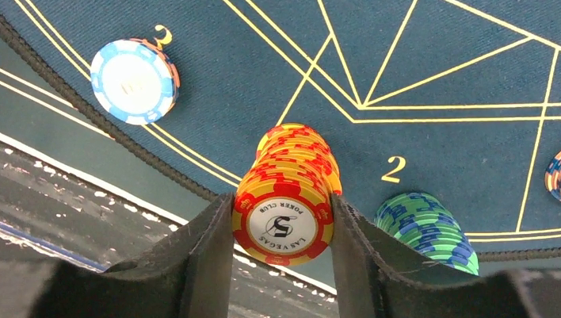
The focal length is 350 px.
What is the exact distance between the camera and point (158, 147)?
0.651ft

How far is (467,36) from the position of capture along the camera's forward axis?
6.26 inches

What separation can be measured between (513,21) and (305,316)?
227mm

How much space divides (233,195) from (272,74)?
0.228ft

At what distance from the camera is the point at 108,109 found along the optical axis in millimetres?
171

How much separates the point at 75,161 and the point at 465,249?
22.4 cm

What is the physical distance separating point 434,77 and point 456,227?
0.251 ft

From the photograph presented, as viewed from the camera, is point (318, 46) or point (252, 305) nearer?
point (318, 46)

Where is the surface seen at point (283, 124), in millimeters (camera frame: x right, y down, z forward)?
(2, -19, 186)

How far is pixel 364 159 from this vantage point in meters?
0.192

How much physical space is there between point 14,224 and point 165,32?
177 mm

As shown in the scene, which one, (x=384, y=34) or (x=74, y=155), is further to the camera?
(x=74, y=155)

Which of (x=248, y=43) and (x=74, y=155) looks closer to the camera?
(x=248, y=43)

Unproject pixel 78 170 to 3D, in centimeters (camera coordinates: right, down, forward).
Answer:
(-12.5, 0.7, 21.4)

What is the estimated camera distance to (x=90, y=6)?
0.167 meters

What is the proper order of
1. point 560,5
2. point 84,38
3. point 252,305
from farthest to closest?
point 252,305 → point 84,38 → point 560,5

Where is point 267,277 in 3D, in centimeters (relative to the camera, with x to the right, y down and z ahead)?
(-0.9, 8.4, 24.3)

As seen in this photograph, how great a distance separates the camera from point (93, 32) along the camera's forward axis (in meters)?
0.172

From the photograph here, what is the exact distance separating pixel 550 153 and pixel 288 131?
5.62 inches

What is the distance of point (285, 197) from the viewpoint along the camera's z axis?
121 millimetres

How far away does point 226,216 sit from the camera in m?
0.115

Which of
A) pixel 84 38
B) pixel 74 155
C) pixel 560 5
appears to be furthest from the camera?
pixel 74 155

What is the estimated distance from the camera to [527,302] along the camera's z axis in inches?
1.22
